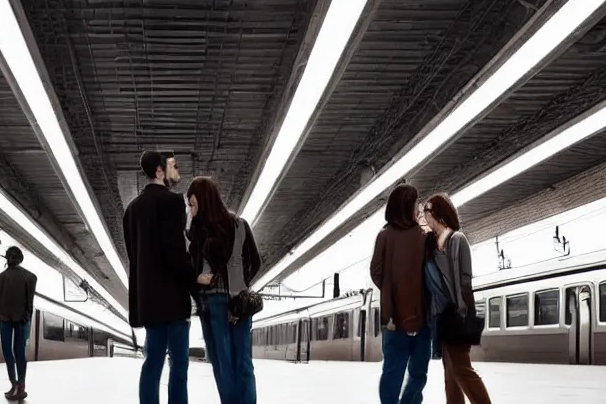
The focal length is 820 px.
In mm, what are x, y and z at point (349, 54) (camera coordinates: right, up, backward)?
(493, 1563, -8723)

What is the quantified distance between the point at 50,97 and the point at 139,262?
19.5 feet

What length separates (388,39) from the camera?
33.8 ft

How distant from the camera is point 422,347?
4.98 meters

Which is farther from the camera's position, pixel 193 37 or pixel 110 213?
pixel 110 213

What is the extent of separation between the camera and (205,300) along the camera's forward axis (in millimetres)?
4863

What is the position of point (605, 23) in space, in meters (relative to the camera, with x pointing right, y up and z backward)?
(3.61, 2.13, -9.86)

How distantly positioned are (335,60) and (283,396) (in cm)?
363

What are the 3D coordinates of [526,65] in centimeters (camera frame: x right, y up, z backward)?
(243, 148, -897)

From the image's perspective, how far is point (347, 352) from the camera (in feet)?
84.2

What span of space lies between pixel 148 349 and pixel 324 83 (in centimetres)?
524

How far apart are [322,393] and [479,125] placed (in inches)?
274

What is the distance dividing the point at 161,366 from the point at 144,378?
0.42 feet

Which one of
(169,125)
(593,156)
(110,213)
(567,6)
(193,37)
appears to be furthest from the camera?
(110,213)

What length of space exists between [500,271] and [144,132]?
10086 millimetres

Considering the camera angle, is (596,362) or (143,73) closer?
(143,73)

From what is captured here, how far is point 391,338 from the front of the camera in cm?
489

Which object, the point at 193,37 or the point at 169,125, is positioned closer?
the point at 193,37

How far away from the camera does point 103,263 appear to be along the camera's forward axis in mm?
33018

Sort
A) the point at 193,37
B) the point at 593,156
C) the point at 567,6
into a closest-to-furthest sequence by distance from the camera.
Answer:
the point at 567,6
the point at 193,37
the point at 593,156

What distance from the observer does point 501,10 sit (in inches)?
368

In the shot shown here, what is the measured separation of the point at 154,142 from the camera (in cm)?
1475

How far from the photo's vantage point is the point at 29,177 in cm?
1797
